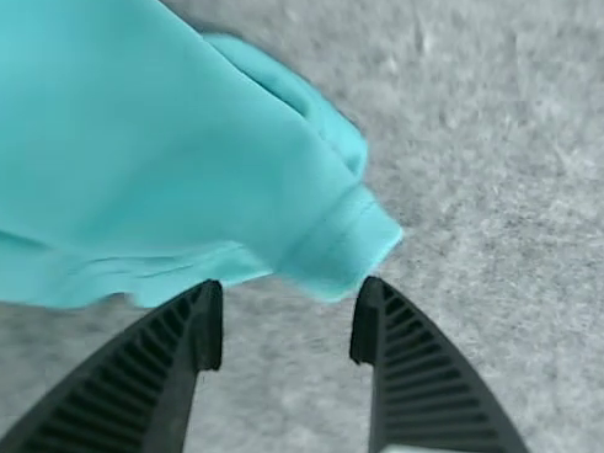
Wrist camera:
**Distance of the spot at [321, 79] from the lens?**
19.4 cm.

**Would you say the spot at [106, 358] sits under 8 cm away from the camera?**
No.

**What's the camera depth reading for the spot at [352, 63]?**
19.4 cm.

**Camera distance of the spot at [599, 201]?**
18.9 cm.

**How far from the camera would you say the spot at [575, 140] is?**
19.0 cm.

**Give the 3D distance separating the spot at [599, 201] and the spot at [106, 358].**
16.3 cm.

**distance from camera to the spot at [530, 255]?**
18.9 cm.

